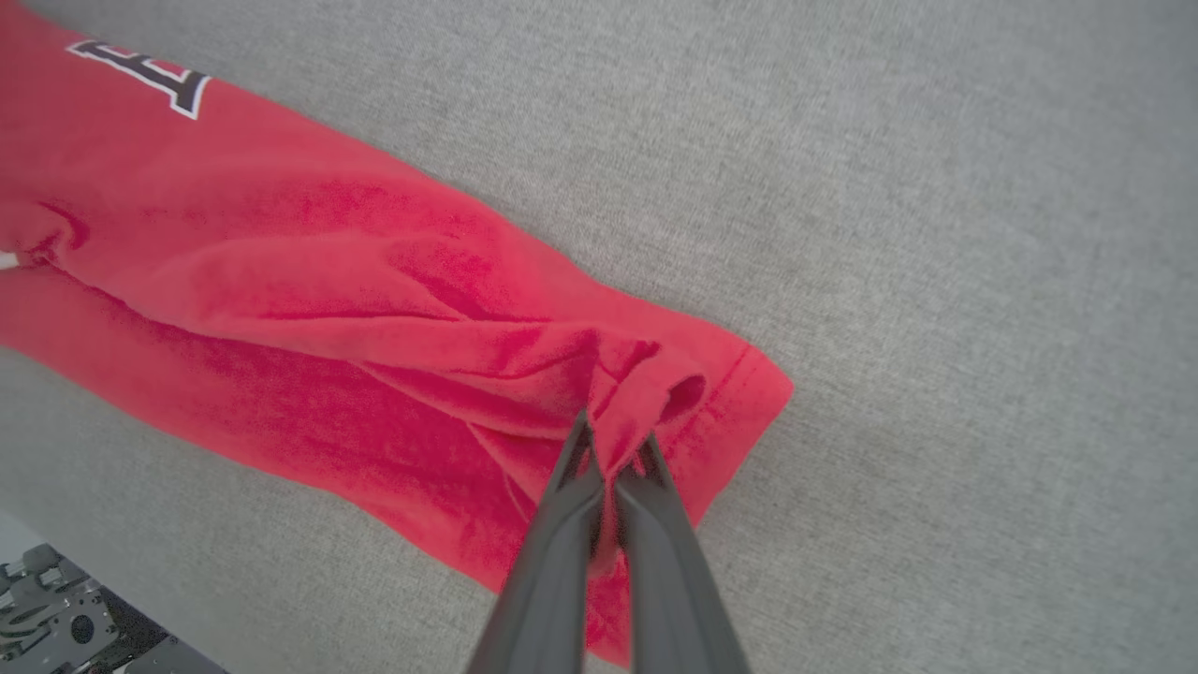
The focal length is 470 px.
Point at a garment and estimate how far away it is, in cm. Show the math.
Pixel: (281, 293)
Opposite edges: (262, 469), (409, 167)
Apparent size = sqrt((409 - 262)**2 + (469 - 167)**2) = 336 px
Actual size ~ 10.9 cm
Depth = focal length * actual size / apparent size = 470 * 10.9 / 336 = 15.2 cm
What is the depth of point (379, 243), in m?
0.140
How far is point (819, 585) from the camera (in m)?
0.145
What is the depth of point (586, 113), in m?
0.164
